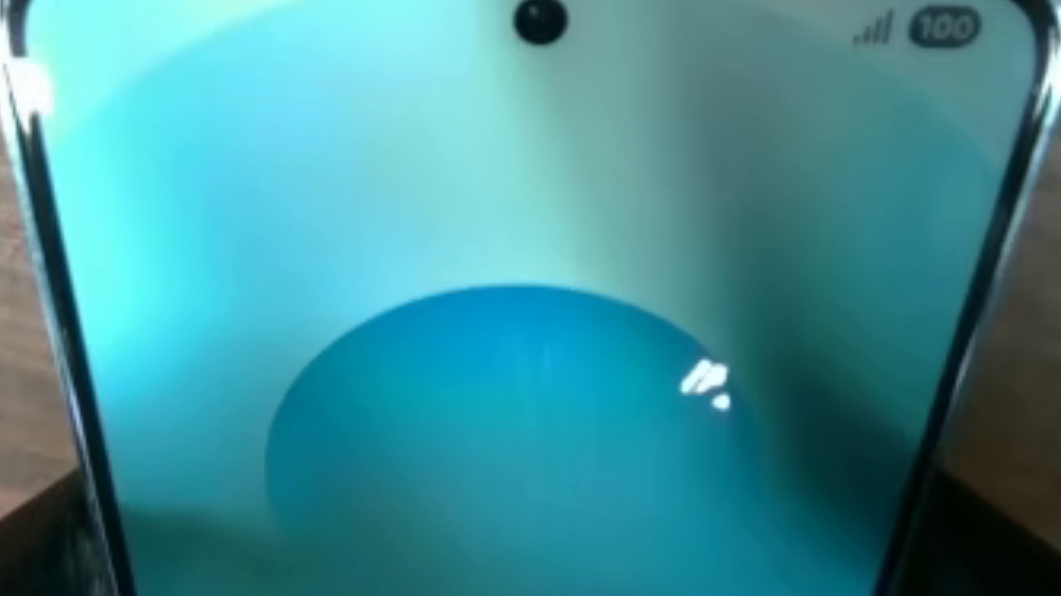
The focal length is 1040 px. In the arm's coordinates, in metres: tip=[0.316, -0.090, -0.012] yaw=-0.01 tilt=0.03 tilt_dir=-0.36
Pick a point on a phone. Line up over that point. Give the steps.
Phone: pixel (520, 377)
Where the gripper would land: (510, 520)
Offset right in the image ≈ 0.001 m
Offset up in the image ≈ 0.022 m
Image right, in the arm's axes = (cos(yaw), sin(yaw)) = (cos(-0.01), sin(-0.01)) = (1.000, -0.010)
Image up, in the arm's axes = (-sin(yaw), cos(yaw)) = (0.010, 1.000)
Move = offset right × image right + offset up × image up = 0.001 × (1.000, -0.010) + 0.022 × (0.010, 1.000) = (0.001, 0.022) m
Goal = tip + move = (0.316, -0.090) + (0.001, 0.022) = (0.317, -0.068) m
Length of the move = √(0.001² + 0.022²) = 0.022 m
Lined up before the move (within 0.02 m)? 0.022 ≥ 0.02, so no
